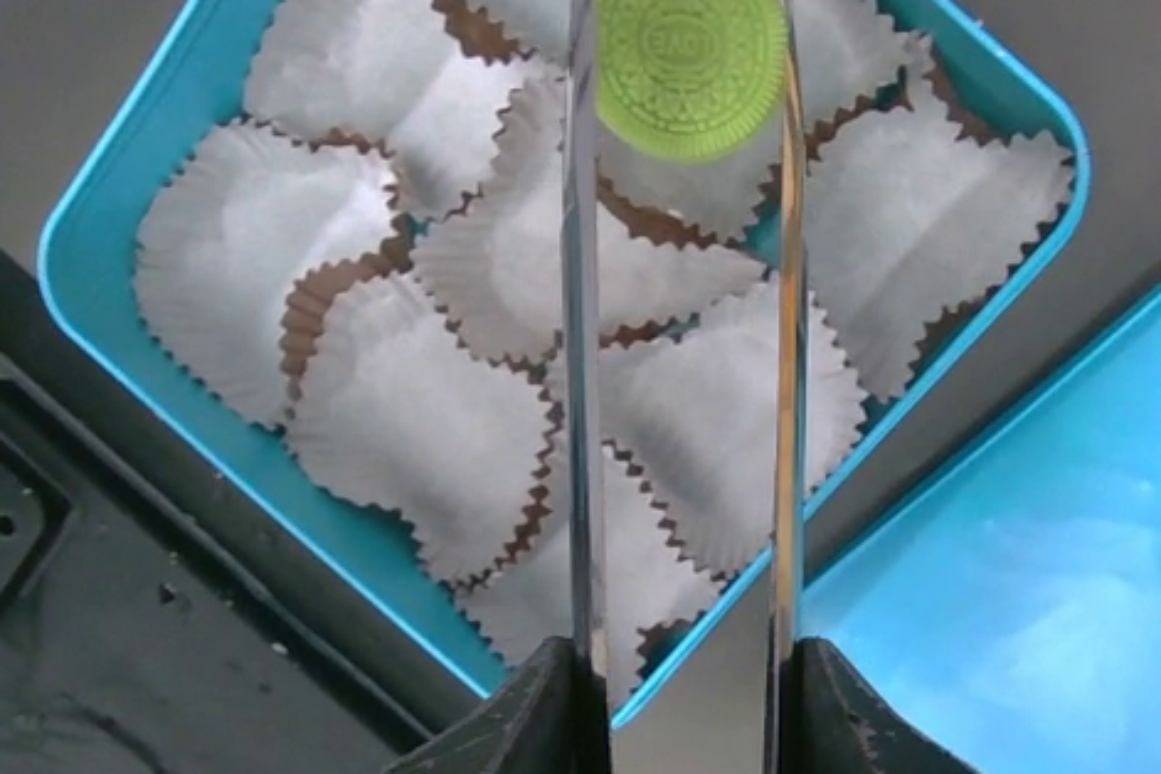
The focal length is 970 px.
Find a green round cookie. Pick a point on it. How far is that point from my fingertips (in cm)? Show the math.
Where the fingertips would meet: at (693, 659), depth ~ 14.9 cm
Green round cookie: at (693, 33), depth ~ 13.4 cm
Ahead = object depth - fingertip depth = 13.4 - 14.9 = -1.5 cm
Right of the fingertips ~ 0.0 cm
Down from the fingertips ~ -8.9 cm
Distance = sqrt(ahead**2 + right**2 + down**2) = sqrt((-1.5)**2 + 0.0**2 + (-8.9)**2) = 9.0 cm
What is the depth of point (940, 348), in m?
0.218
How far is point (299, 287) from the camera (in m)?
0.250
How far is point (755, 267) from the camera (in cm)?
23.7
